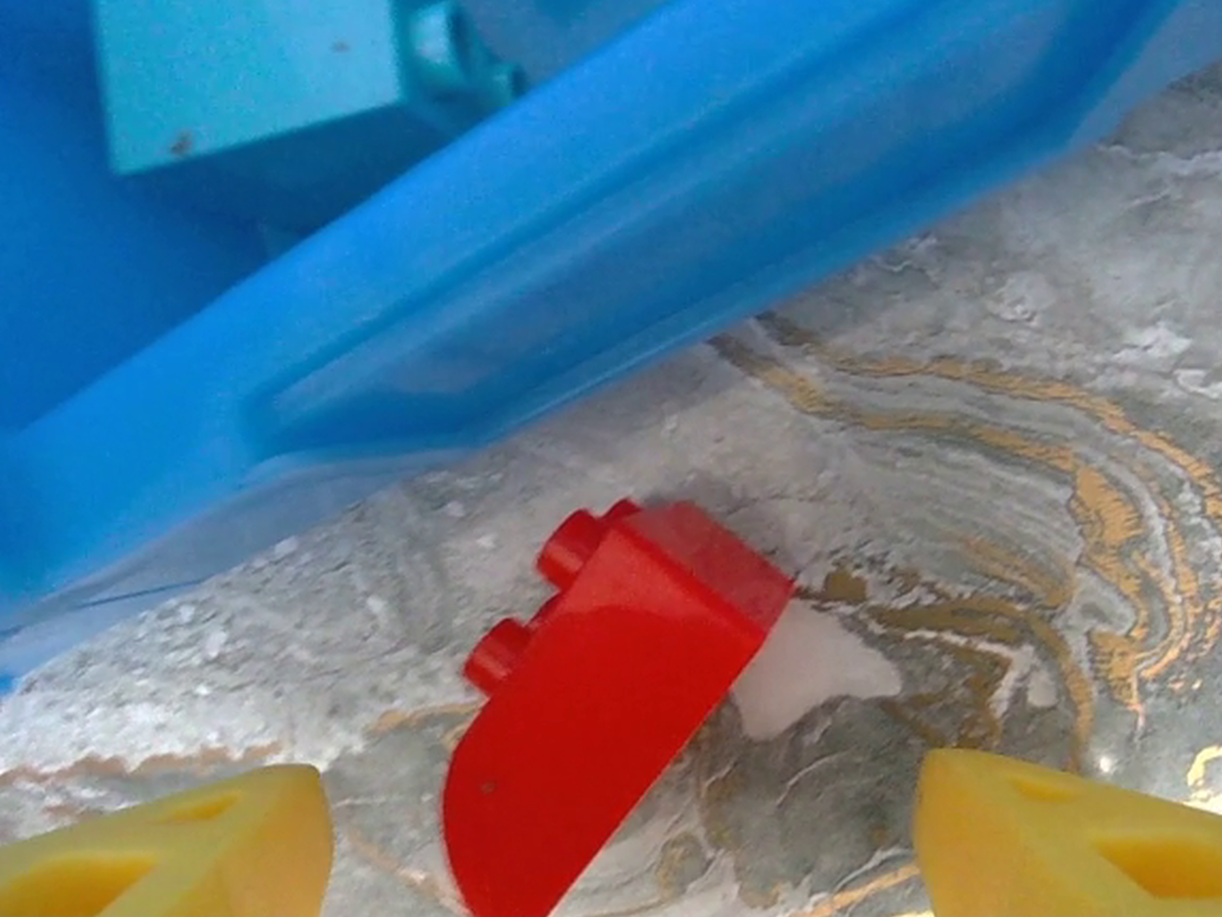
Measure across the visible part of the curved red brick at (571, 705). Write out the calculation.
True size ≈ 2.5 cm
Edge pixels: (484, 636), (659, 776)
Size in pixels = sqrt((659 - 484)^2 + (776 - 636)^2) = 224 px
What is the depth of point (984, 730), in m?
0.103
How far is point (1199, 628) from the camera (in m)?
0.095
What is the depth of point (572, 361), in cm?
8.6
